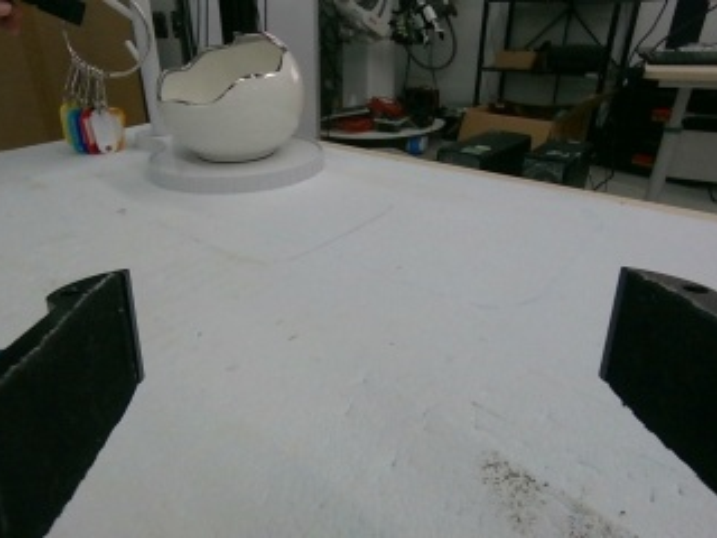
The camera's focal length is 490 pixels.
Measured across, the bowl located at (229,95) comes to 12.4cm.
